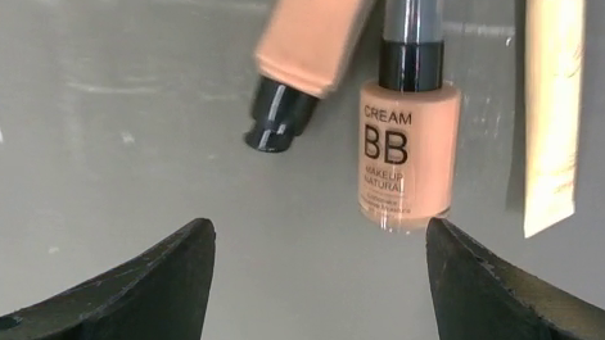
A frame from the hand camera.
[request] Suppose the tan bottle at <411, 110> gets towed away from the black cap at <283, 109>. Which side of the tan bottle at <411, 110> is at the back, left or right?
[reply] Left.
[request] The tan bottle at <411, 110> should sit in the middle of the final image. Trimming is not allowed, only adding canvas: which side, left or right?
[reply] Right.
